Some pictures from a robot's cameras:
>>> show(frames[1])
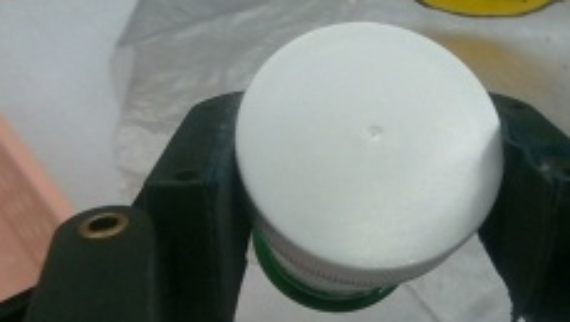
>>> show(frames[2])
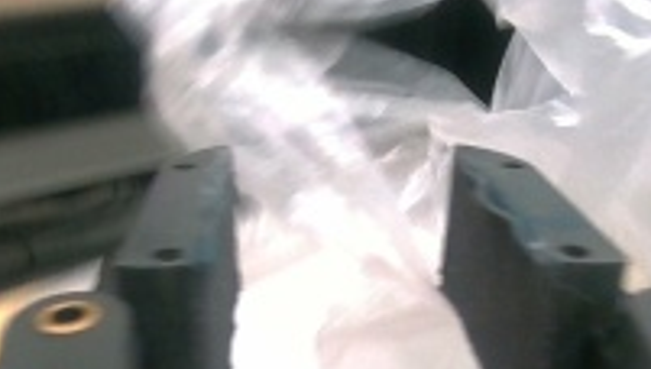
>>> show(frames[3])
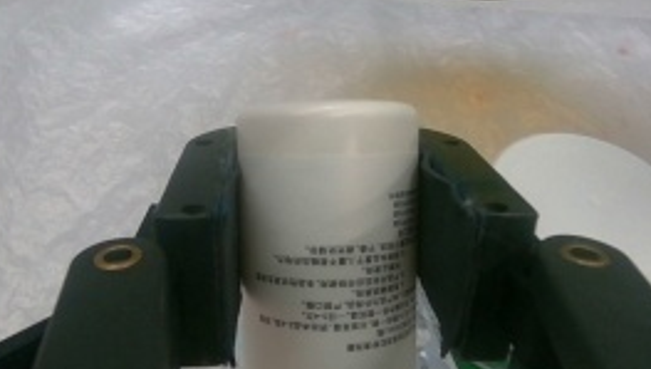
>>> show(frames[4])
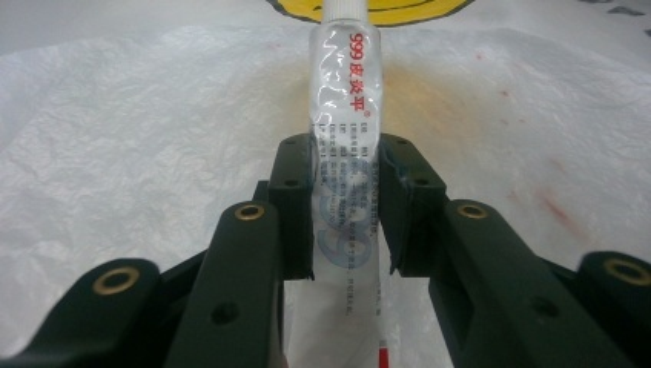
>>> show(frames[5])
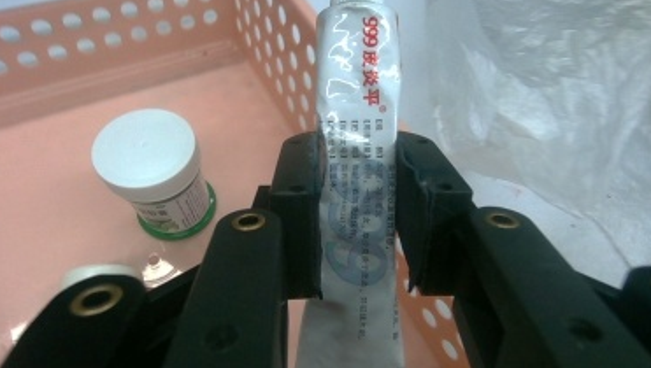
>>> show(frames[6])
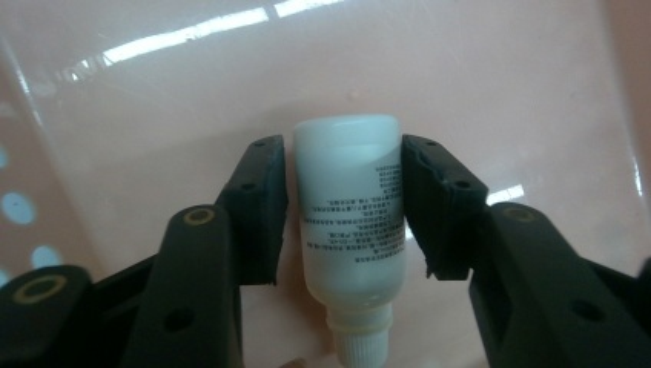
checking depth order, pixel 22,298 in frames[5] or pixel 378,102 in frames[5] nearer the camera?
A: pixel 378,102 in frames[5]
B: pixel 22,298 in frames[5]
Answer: A
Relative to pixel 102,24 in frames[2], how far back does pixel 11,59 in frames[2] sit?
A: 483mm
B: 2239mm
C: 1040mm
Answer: A
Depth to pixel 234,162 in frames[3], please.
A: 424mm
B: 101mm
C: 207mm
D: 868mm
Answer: B
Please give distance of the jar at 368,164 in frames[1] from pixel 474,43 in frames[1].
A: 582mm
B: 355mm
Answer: B
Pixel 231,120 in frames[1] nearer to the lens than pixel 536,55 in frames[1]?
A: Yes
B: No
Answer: A
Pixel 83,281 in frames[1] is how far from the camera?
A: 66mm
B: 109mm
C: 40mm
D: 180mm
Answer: A
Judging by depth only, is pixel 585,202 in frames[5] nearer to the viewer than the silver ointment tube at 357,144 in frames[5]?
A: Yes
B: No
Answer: B
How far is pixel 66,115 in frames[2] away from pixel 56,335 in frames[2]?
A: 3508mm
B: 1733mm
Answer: B
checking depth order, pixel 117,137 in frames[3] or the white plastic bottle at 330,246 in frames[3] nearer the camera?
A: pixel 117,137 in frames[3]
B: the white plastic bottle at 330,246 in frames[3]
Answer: B
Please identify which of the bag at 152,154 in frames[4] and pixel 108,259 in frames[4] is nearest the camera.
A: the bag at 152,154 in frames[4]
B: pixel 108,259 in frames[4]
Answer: B
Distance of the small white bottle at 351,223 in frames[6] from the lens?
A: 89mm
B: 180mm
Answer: A
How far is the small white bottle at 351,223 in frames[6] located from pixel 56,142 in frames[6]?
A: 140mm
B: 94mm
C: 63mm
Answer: B
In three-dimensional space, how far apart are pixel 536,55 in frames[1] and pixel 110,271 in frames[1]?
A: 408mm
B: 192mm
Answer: A
